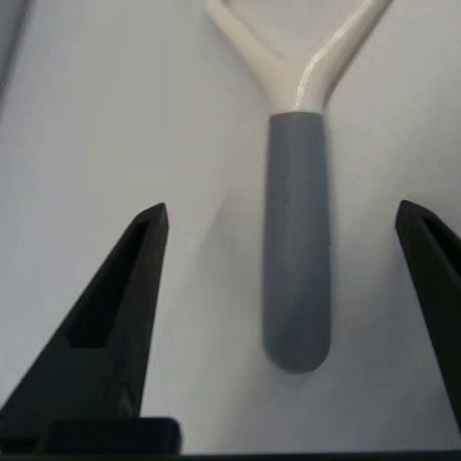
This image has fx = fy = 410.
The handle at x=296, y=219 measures 22 mm across.
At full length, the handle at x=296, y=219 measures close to 88 mm.
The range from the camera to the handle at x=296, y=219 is 136 mm.
